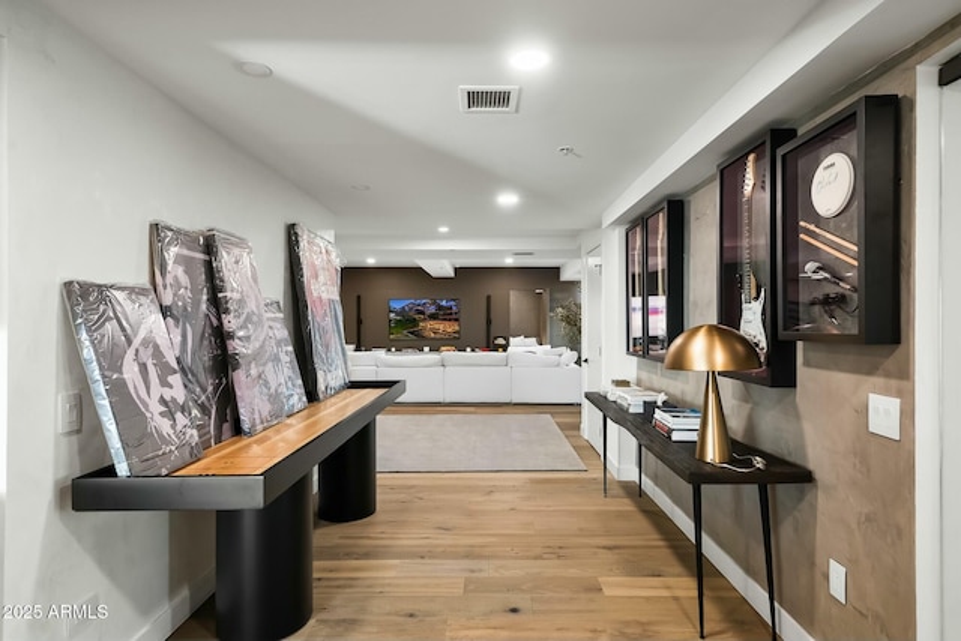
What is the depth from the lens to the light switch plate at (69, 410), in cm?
173.8
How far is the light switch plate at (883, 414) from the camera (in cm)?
170.3
